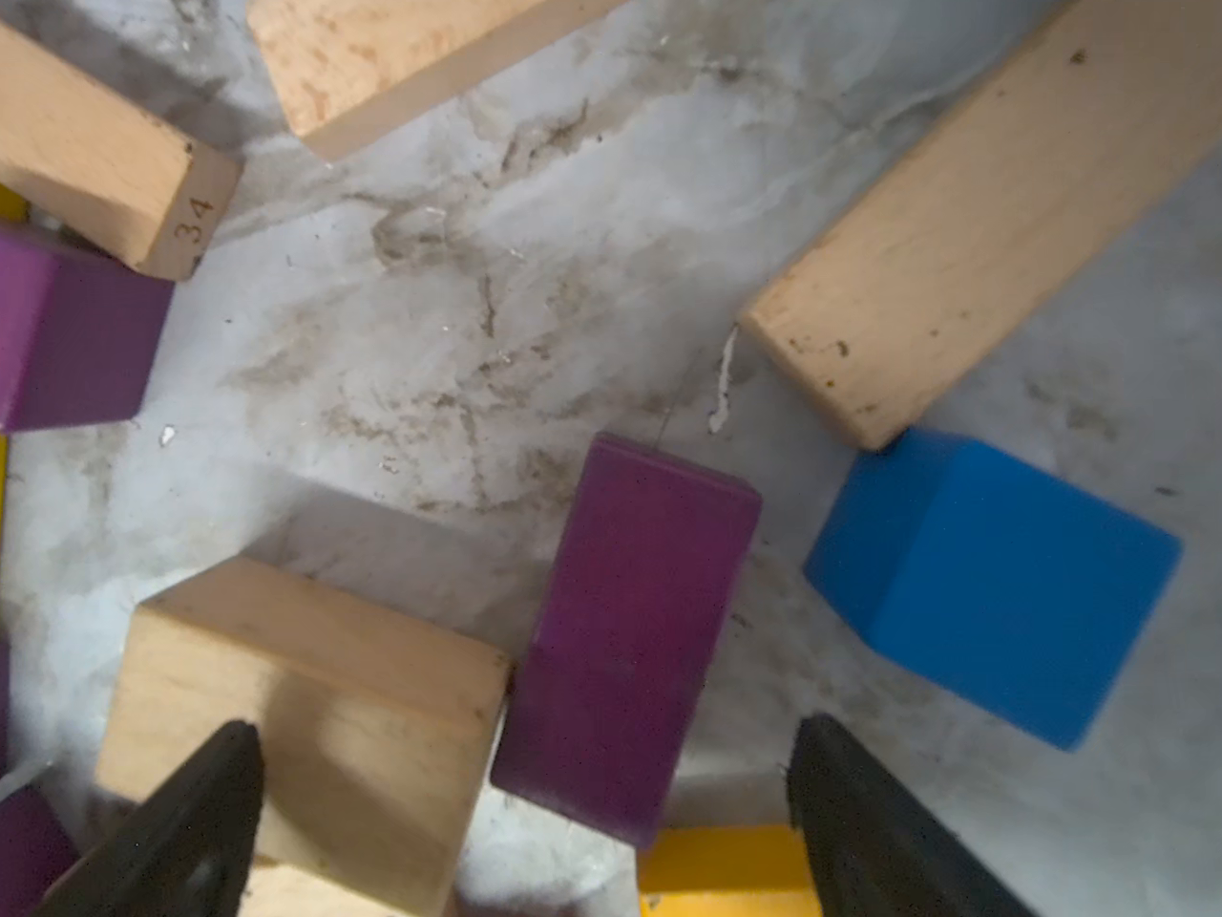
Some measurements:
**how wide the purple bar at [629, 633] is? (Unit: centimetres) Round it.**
It's about 3 centimetres across.

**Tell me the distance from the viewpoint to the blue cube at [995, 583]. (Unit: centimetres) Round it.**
I'd estimate 8 centimetres.

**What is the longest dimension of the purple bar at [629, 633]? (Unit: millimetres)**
Looks like 59 millimetres.

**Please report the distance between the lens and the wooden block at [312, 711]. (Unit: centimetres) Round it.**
Somewhere near 10 centimetres.

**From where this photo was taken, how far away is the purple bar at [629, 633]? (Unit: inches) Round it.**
Roughly 4 inches from the viewpoint.

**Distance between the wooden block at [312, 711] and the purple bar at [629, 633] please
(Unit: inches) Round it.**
Somewhere around 2 inches.

